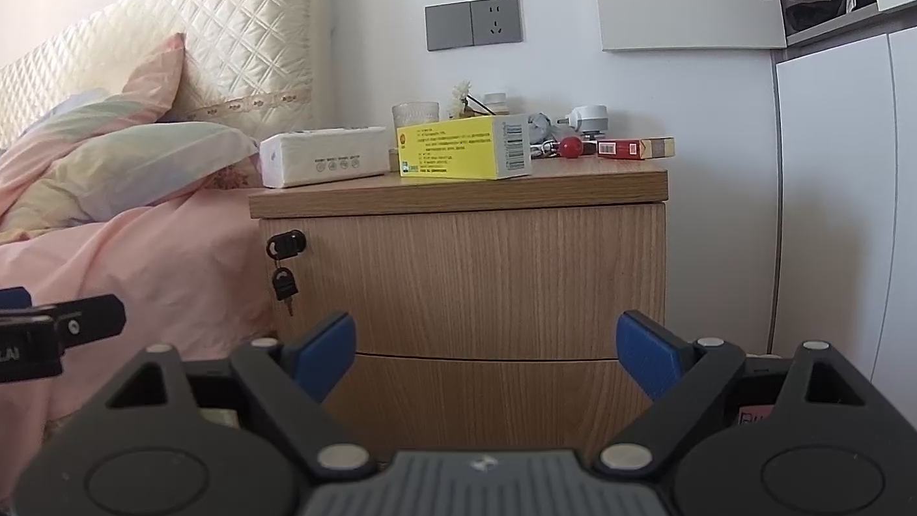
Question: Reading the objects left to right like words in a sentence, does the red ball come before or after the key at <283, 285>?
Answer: After.

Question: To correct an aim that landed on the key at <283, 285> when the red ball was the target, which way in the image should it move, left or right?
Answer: Right.

